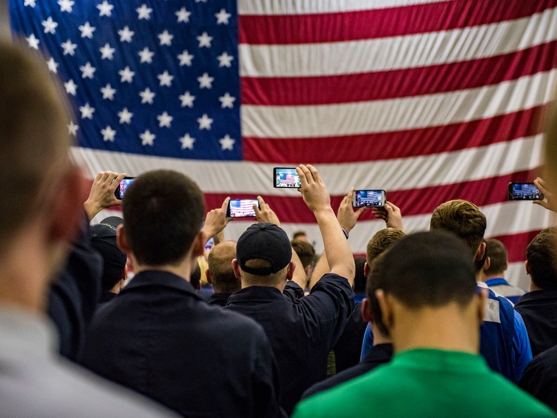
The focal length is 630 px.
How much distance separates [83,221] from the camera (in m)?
1.22

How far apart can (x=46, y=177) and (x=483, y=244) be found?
89.3 inches

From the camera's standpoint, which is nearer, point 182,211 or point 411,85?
point 182,211

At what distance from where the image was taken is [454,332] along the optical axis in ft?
3.85

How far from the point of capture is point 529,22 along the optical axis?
657 cm

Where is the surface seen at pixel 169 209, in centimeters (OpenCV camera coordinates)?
(-30, 0, 174)

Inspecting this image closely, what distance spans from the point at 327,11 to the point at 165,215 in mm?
5743

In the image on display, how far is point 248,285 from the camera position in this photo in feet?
7.65

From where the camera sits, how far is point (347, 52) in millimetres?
7004

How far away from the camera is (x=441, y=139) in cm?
687

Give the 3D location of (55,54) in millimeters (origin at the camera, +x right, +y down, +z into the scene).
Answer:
(-2520, -1748, 7140)

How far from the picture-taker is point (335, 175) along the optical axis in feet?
23.3

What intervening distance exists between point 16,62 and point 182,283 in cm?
117

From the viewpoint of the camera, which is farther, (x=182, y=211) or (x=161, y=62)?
(x=161, y=62)

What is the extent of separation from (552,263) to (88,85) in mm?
5773

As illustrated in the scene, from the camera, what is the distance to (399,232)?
102 inches

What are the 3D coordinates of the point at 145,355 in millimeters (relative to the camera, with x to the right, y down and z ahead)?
(-344, 378, 1630)

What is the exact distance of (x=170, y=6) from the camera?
282 inches

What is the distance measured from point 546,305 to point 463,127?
4292mm

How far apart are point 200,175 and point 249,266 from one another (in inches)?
198
